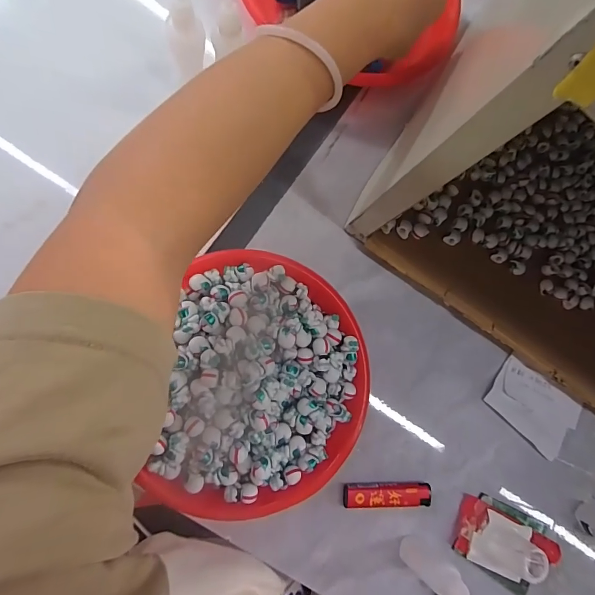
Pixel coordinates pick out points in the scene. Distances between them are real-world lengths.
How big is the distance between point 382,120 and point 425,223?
11.3 cm

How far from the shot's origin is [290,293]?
0.312 m

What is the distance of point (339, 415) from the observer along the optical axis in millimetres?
309

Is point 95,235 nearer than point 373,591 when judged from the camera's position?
Yes

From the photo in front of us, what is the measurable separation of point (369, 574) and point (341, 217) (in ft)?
1.021

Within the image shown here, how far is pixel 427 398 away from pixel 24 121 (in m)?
0.575

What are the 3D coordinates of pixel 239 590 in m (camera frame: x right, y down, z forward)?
(-0.040, 0.204, 0.264)

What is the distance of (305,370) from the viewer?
0.294 metres

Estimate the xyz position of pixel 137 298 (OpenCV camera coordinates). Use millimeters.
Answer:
(-69, 1, 165)

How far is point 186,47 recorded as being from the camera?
0.932 ft

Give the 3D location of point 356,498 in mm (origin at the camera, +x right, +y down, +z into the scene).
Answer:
(50, 169, 318)

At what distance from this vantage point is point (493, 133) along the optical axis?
0.604ft

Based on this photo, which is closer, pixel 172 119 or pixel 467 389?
pixel 172 119

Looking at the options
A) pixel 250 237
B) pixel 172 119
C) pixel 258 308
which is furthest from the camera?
pixel 250 237

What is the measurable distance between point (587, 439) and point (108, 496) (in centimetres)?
45.1

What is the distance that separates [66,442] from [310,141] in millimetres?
313

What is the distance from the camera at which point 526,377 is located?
38.2cm

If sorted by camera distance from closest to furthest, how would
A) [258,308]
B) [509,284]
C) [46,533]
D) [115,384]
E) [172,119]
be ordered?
[46,533] < [115,384] < [172,119] < [258,308] < [509,284]

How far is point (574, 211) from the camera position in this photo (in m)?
0.395

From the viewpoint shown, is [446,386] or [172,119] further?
[446,386]

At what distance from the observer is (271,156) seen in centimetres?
22.7

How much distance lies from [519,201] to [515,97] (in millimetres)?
253

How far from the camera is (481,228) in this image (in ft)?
1.197
